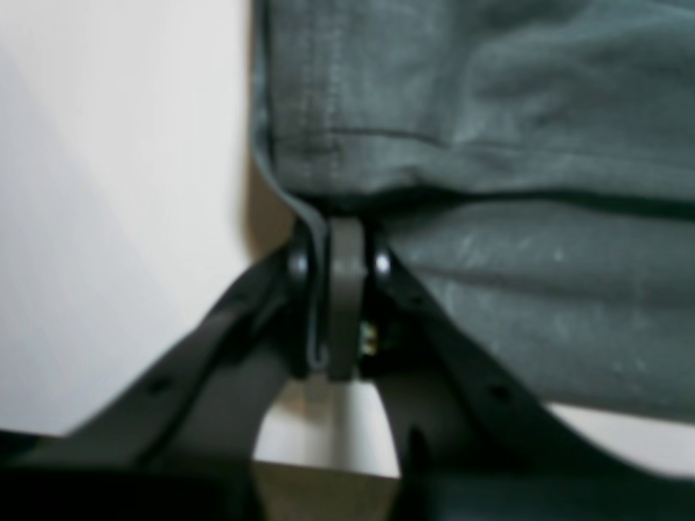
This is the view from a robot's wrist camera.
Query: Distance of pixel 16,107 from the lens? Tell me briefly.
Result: 11.3 cm.
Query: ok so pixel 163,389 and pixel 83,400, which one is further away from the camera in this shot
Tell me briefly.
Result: Pixel 83,400 sits farther back.
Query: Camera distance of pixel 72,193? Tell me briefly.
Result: 11.5 cm, roughly.
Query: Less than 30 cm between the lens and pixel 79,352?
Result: yes
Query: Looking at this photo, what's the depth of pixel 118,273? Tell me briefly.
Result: 11.6 cm or so.
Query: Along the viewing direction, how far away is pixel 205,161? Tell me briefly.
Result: That's 11.5 cm.
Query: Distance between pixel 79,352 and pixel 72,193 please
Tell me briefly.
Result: Estimated: 4.9 cm.
